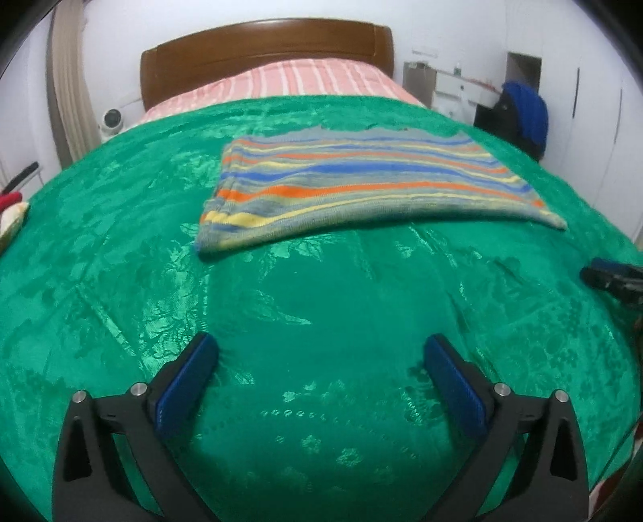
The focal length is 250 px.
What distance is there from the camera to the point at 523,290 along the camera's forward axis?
0.407ft

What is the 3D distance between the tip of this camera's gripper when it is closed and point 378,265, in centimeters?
5.0

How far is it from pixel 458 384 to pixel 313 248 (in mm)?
109

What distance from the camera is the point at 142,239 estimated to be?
6.21 inches

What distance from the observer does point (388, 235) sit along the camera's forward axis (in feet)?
0.528

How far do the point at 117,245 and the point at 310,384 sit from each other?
7.28 inches

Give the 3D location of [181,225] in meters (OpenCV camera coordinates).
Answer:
(-0.108, -0.031, 0.169)

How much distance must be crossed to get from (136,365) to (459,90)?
1876 mm

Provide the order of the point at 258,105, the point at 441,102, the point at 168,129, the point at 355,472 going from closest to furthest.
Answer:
1. the point at 355,472
2. the point at 168,129
3. the point at 258,105
4. the point at 441,102

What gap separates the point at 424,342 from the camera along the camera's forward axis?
10.4cm

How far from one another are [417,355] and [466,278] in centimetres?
6.6

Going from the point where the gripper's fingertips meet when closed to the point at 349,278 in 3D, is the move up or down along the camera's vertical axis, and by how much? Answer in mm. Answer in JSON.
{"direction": "up", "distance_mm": 27}

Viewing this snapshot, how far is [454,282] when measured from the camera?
13.1 cm

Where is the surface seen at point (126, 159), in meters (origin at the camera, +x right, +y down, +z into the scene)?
(-0.375, -0.207, 0.339)

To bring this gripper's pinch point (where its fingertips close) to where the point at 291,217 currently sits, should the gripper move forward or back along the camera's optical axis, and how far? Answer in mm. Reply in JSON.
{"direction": "forward", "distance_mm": 35}

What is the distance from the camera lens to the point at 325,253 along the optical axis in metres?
0.147

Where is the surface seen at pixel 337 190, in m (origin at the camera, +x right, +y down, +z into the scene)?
(0.014, -0.058, 0.187)

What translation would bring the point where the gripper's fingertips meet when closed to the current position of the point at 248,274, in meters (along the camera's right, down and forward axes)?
(-0.039, -0.030, 0.004)

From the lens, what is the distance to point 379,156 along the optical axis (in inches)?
10.57

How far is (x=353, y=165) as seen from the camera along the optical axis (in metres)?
0.228

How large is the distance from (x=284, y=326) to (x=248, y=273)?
41 millimetres

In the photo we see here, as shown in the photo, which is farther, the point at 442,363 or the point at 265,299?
the point at 265,299

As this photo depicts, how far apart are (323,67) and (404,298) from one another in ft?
4.960

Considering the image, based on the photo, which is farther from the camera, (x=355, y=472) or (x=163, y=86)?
(x=163, y=86)

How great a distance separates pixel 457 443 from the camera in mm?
68

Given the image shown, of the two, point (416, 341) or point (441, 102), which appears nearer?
point (416, 341)

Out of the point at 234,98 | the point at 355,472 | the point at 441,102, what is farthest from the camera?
the point at 441,102
